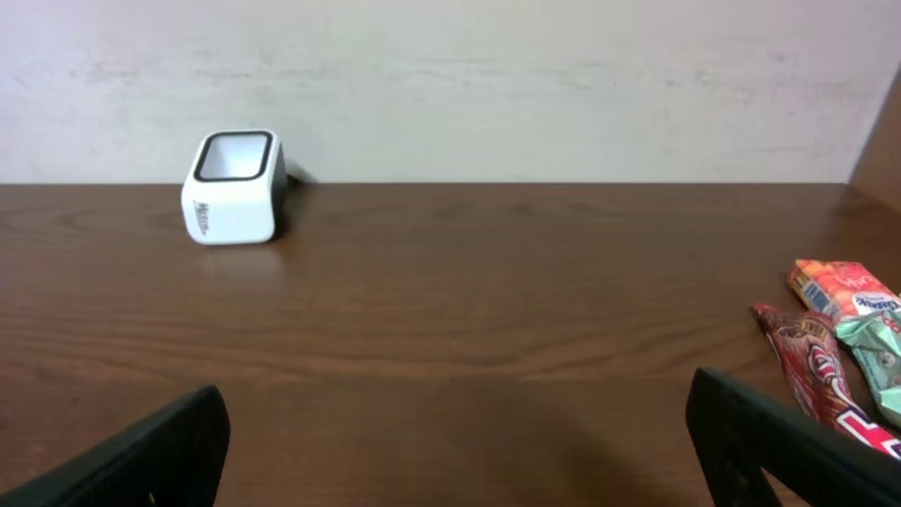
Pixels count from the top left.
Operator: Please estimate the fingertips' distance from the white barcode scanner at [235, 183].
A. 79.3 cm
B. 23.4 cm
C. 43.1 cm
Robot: C
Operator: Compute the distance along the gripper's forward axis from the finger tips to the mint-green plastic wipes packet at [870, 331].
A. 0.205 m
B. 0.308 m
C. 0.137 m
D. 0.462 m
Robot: A
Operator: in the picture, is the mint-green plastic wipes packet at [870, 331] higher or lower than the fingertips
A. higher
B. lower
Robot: A
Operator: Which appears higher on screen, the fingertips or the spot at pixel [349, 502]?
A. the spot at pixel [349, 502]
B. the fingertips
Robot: B
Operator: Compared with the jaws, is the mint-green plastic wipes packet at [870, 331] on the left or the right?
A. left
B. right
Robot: B
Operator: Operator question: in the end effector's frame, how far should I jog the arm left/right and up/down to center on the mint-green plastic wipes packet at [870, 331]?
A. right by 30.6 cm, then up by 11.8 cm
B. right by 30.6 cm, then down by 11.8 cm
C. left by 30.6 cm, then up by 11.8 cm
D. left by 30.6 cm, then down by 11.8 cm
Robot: B
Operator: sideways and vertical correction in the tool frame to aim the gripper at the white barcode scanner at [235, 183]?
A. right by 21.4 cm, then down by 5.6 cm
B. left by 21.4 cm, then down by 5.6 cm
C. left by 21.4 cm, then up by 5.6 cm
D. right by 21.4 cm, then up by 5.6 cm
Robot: B
